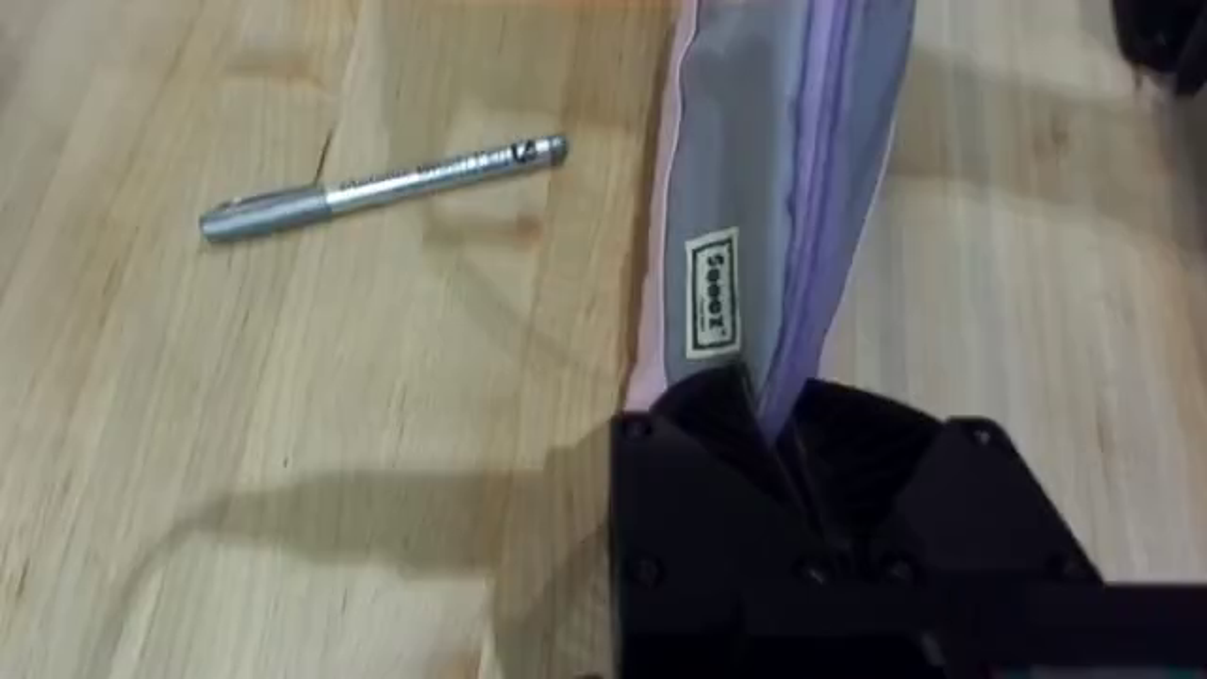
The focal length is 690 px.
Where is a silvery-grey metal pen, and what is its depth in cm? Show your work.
Position in the image: (278, 210)
Endpoints: (200, 227), (566, 152)
Apparent size = √((566 − 200)² + (227 − 152)²) = 374 px
True size ≈ 14.2 cm
Distance = focal length × true size ÷ apparent size = 690 × 14.2 ÷ 374 = 26.2 cm
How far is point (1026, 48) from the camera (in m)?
0.360
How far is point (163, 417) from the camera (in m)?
0.238
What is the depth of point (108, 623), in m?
0.217
